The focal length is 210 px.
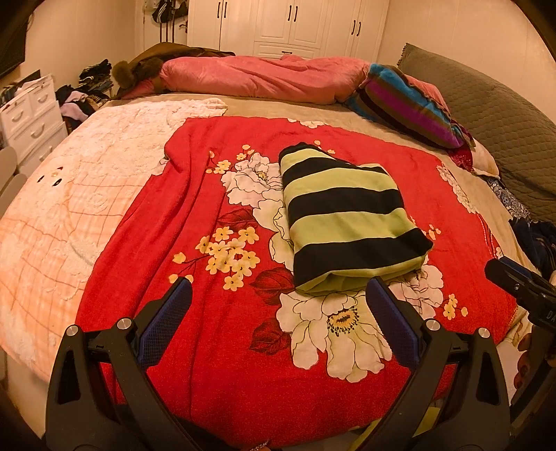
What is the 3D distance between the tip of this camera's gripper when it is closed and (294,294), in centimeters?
13.5

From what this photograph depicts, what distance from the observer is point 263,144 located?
1.542 ft

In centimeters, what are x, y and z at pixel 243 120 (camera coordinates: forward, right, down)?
(54.0, -9.5, -27.9)

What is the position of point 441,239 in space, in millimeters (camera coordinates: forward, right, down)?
(341, 331, 38)

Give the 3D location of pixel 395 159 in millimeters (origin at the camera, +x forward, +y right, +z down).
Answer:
(532, 338, -178)

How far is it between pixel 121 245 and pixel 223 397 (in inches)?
9.43

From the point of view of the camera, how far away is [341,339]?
21.3cm

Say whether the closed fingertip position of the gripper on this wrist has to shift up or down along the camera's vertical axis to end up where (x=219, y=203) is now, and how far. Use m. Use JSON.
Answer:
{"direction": "up", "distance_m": 0.063}

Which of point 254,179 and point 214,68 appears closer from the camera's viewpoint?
point 254,179

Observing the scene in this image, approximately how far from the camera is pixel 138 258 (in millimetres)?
240

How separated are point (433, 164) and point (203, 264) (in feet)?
2.423

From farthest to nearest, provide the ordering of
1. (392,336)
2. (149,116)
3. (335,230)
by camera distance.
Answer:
(149,116)
(335,230)
(392,336)

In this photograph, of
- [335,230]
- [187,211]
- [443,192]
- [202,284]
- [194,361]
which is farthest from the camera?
[443,192]

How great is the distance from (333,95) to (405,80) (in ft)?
1.049

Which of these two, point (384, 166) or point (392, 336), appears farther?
point (384, 166)

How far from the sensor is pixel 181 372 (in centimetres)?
16.4

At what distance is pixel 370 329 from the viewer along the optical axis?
0.721 feet

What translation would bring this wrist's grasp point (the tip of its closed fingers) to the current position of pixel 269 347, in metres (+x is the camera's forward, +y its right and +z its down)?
(0.071, -0.009, 0.102)

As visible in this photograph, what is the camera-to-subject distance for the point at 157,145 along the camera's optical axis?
44.4 cm

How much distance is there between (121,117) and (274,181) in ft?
2.266

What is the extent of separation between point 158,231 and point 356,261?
27.1 centimetres

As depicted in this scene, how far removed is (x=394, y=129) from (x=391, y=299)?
0.914 metres

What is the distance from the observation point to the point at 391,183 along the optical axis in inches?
12.55

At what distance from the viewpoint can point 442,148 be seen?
74.8cm

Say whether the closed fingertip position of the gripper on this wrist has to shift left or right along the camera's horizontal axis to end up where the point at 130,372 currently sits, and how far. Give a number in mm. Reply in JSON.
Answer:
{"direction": "left", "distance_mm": 45}

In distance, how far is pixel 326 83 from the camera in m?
0.721

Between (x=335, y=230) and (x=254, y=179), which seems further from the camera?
(x=254, y=179)
